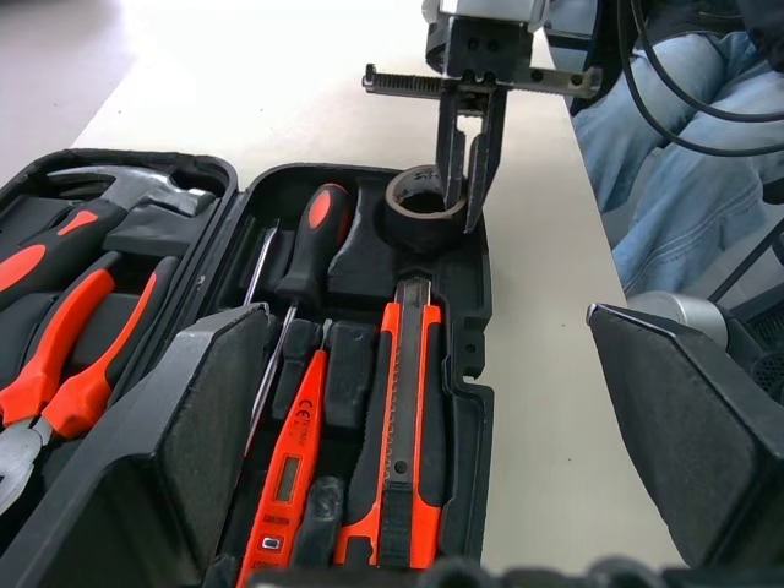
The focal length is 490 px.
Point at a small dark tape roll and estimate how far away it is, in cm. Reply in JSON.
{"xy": [425, 232], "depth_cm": 25.4}
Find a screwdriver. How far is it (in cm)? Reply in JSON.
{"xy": [398, 480], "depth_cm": 18.6}
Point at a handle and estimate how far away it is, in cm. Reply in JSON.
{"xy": [55, 254], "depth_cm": 24.8}
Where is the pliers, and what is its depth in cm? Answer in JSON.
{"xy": [39, 407], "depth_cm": 19.7}
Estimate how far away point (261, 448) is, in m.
0.200
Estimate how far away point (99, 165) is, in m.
0.302
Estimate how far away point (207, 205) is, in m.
0.282
